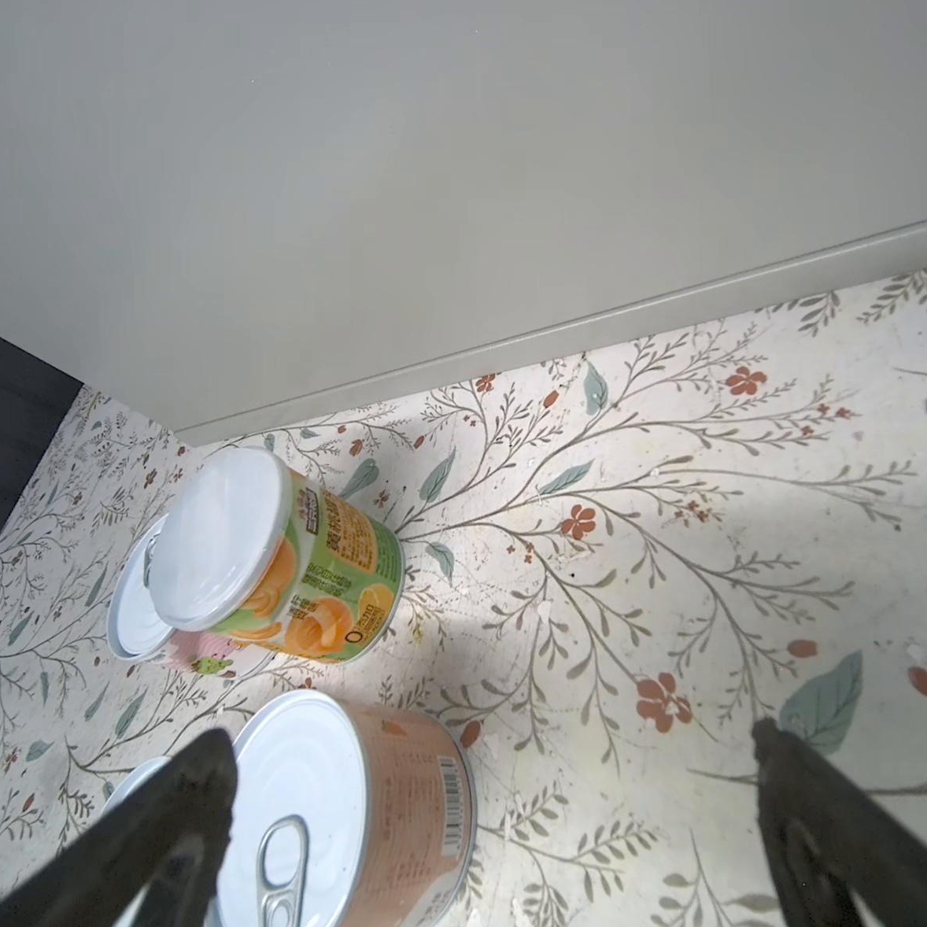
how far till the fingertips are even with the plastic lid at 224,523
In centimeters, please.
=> ~12.2 centimeters.
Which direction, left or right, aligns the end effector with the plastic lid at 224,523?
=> Left.
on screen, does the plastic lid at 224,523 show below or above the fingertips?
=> Above.
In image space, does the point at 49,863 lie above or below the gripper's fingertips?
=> Below.
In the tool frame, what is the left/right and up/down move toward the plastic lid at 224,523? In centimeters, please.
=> Left by 11.0 centimeters, then down by 3.3 centimeters.
